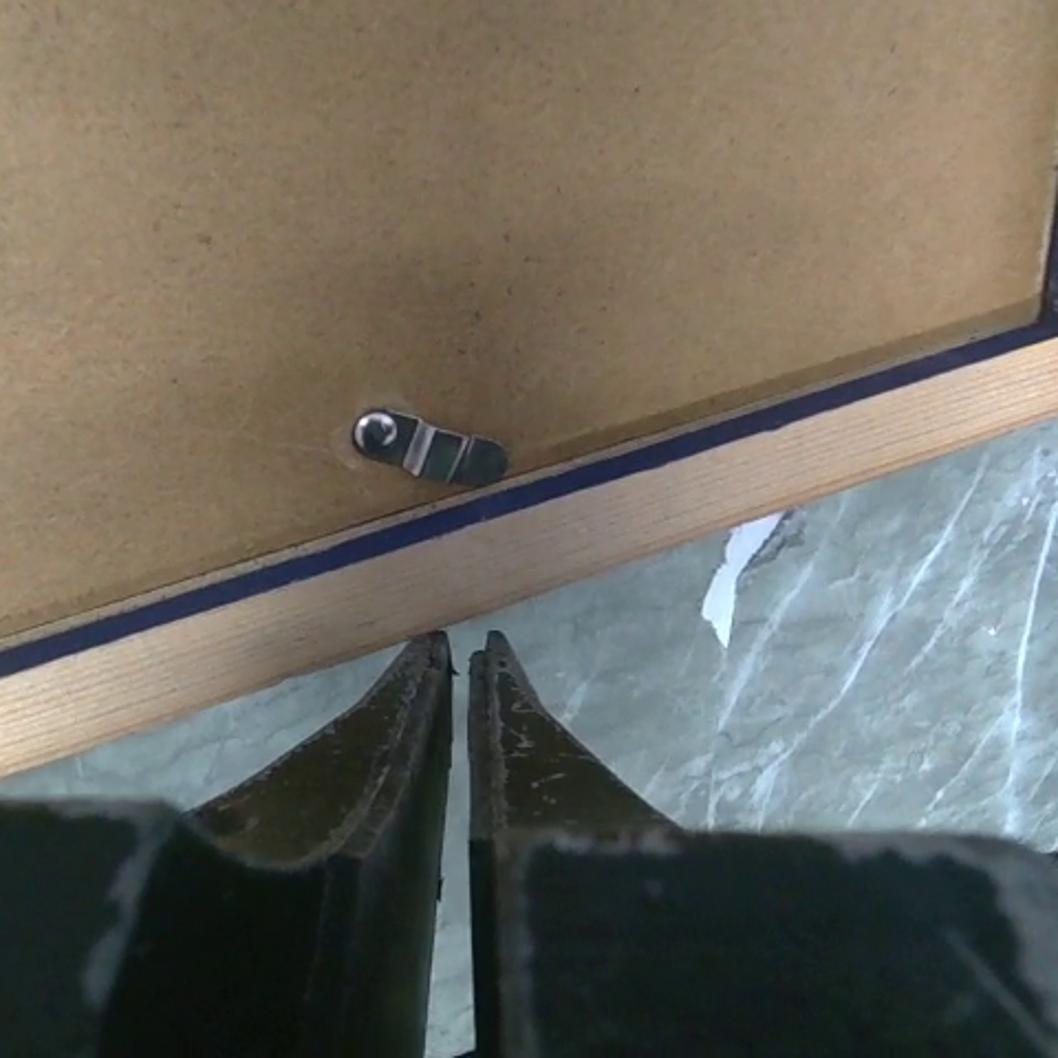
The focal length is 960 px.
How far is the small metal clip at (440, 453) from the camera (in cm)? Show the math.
True size ~ 2.3 cm
Edge pixels: (353, 427), (502, 473)
Size in pixels = sqrt((502 - 353)**2 + (473 - 427)**2) = 156 px
Distance = focal length * true size / size in pixels = 960 * 2.3 / 156 = 14.2 cm
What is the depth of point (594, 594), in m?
0.171
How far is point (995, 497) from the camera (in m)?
0.194
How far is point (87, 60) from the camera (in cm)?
10.0
